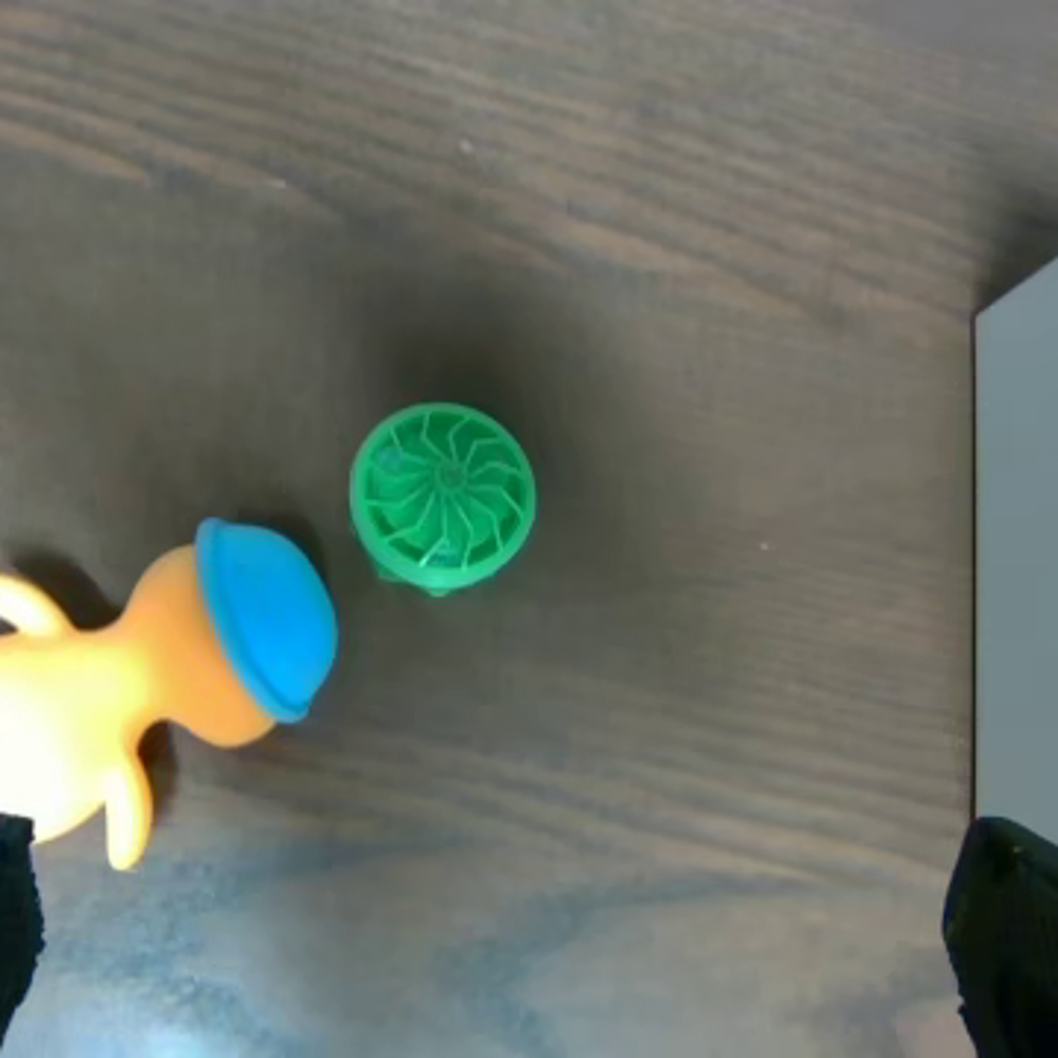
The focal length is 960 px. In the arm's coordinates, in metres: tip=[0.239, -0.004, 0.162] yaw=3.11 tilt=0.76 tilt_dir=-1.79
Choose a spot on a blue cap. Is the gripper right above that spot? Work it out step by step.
Blue cap: pixel (268, 601)
Spot straight below the gripper: (359, 835)
Error right in the image: about -0.027 m
Error up in the image: about 0.054 m
Image right, in the arm's axes = (cos(yaw), sin(yaw)) = (cos(3.11), sin(3.11)) = (-1.000, 0.032)
Image up, in the arm's axes = (-sin(yaw), cos(yaw)) = (-0.032, -1.000)
Move = error right * image right + error up * image up = -0.027 * (-1.000, 0.032) + 0.054 * (-0.032, -1.000) = (0.025, -0.055) m
Target = tip + move = (0.239, -0.004) + (0.025, -0.055) = (0.264, -0.059) m
Length of the move = sqrt(0.025^2 + (-0.055)^2) = 0.060 m
Lined up (within 0.02 m)? 0.060 >= 0.02, so no
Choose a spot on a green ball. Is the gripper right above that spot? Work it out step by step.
Green ball: pixel (445, 495)
Spot straight below the gripper: (359, 835)
Error right in the image: about 0.018 m
Error up in the image: about 0.089 m
Image right, in the arm's axes = (cos(yaw), sin(yaw)) = (cos(3.11), sin(3.11)) = (-1.000, 0.032)
Image up, in the arm's axes = (-sin(yaw), cos(yaw)) = (-0.032, -1.000)
Move = error right * image right + error up * image up = 0.018 * (-1.000, 0.032) + 0.089 * (-0.032, -1.000) = (-0.021, -0.088) m
Target = tip + move = (0.239, -0.004) + (-0.021, -0.088) = (0.218, -0.092) m
Length of the move = sqrt((-0.021)^2 + (-0.088)^2) = 0.090 m
Lined up (within 0.02 m)? 0.090 >= 0.02, so no
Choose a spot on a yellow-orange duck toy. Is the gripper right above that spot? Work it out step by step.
Yellow-orange duck toy: pixel (19, 730)
Spot straight below the gripper: (359, 835)
Error right in the image: about -0.079 m
Error up in the image: about 0.023 m
Image right, in the arm's axes = (cos(yaw), sin(yaw)) = (cos(3.11), sin(3.11)) = (-1.000, 0.032)
Image up, in the arm's axes = (-sin(yaw), cos(yaw)) = (-0.032, -1.000)
Move = error right * image right + error up * image up = -0.079 * (-1.000, 0.032) + 0.023 * (-0.032, -1.000) = (0.078, -0.026) m
Target = tip + move = (0.239, -0.004) + (0.078, -0.026) = (0.317, -0.030) m
Length of the move = sqrt(0.078^2 + (-0.026)^2) = 0.082 m
Lined up (within 0.02 m)? 0.082 >= 0.02, so no
